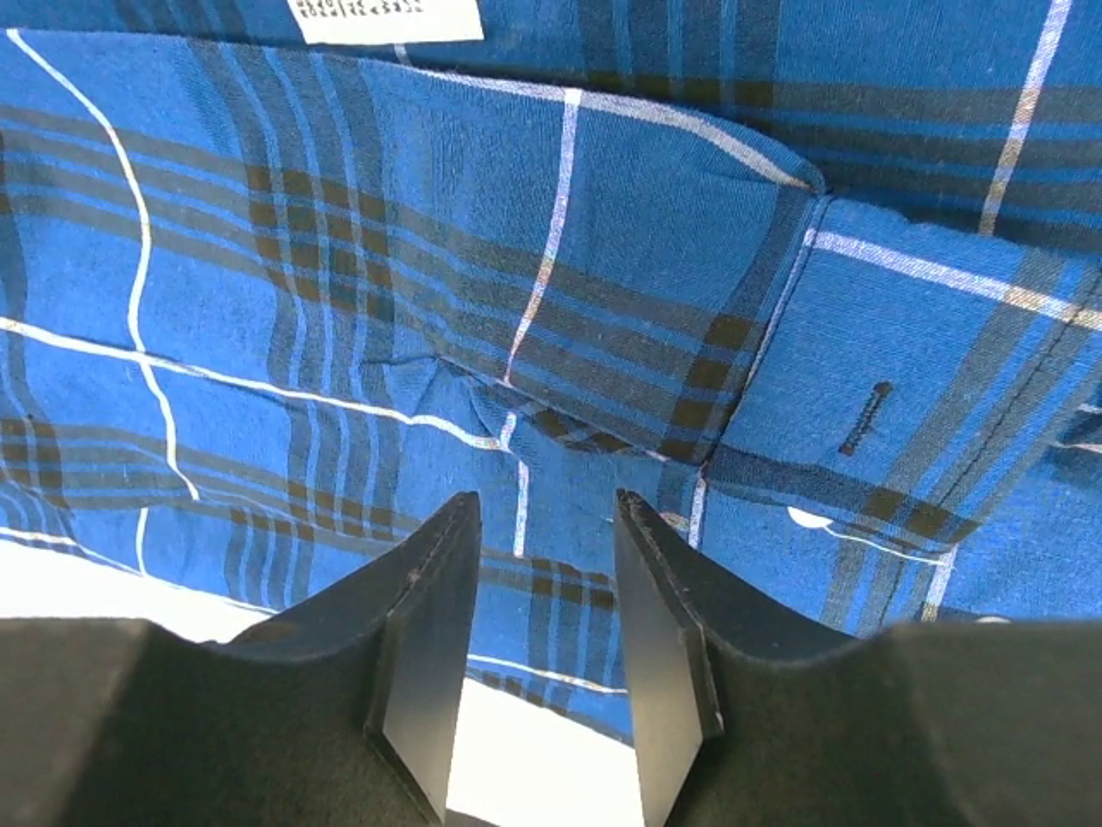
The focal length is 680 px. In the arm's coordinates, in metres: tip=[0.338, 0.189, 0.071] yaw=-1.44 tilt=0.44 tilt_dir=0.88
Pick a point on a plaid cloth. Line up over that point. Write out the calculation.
Plaid cloth: at (328, 292)
Spot straight below the gripper: (584, 434)
Error right in the image ≈ -0.074 m
Error up in the image ≈ 0.028 m
Image right, in the arm's axes = (cos(yaw), sin(yaw)) = (cos(-1.44), sin(-1.44)) = (0.130, -0.991)
Image up, in the arm's axes = (-sin(yaw), cos(yaw)) = (0.991, 0.130)
Move = error right × image right + error up × image up = -0.074 × (0.130, -0.991) + 0.028 × (0.991, 0.130) = (0.018, 0.077) m
Target = tip + move = (0.338, 0.189) + (0.018, 0.077) = (0.356, 0.266) m
Distance to move = √(0.018² + 0.077²) = 0.079 m
Lined up before moving (within 0.02 m)? 0.079 ≥ 0.02, so no
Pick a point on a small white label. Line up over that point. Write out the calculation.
Small white label: at (365, 24)
Spot straight below the gripper: (584, 434)
Error right in the image ≈ -0.057 m
Error up in the image ≈ 0.091 m
Image right, in the arm's axes = (cos(yaw), sin(yaw)) = (cos(-1.44), sin(-1.44)) = (0.130, -0.991)
Image up, in the arm's axes = (-sin(yaw), cos(yaw)) = (0.991, 0.130)
Move = error right × image right + error up × image up = -0.057 × (0.130, -0.991) + 0.091 × (0.991, 0.130) = (0.083, 0.068) m
Target = tip + move = (0.338, 0.189) + (0.083, 0.068) = (0.421, 0.257) m
Distance to move = √(0.083² + 0.068²) = 0.107 m
Lined up before moving (within 0.02 m)? 0.107 ≥ 0.02, so no
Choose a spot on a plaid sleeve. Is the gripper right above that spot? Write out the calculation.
Plaid sleeve: at (932, 354)
Spot straight below the gripper: (584, 434)
Error right in the image ≈ 0.071 m
Error up in the image ≈ 0.039 m
Image right, in the arm's axes = (cos(yaw), sin(yaw)) = (cos(-1.44), sin(-1.44)) = (0.130, -0.991)
Image up, in the arm's axes = (-sin(yaw), cos(yaw)) = (0.991, 0.130)
Move = error right × image right + error up × image up = 0.071 × (0.130, -0.991) + 0.039 × (0.991, 0.130) = (0.048, -0.065) m
Target = tip + move = (0.338, 0.189) + (0.048, -0.065) = (0.386, 0.124) m
Distance to move = √(0.048² + (-0.065)²) = 0.081 m
Lined up (within 0.02 m)? 0.081 ≥ 0.02, so no
